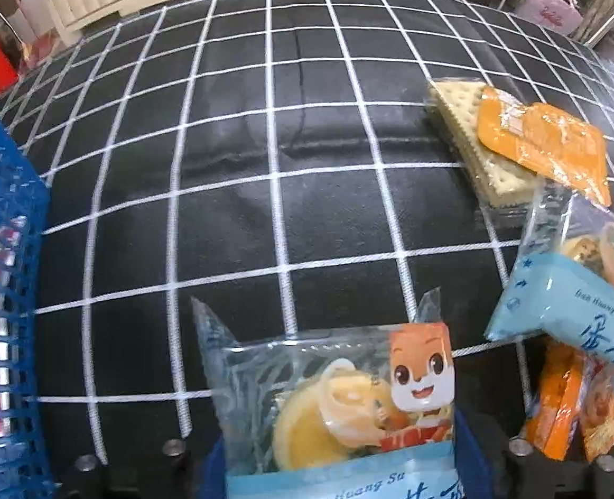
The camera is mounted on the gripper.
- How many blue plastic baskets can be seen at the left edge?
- One
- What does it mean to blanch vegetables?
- Boil them briefly, then cool them quickly
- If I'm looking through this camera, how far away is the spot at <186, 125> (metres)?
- I'd estimate 0.150 m.
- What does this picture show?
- A gripper's view of a dark surface with white grid lines, with wrapped snacks at the bottom and right and a blue basket on the left.
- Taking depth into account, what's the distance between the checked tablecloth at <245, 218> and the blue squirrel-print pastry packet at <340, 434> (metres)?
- About 0.087 m.
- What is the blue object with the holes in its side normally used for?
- It is used for holding or carrying things.
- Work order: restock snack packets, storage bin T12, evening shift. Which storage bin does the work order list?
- Bin T12
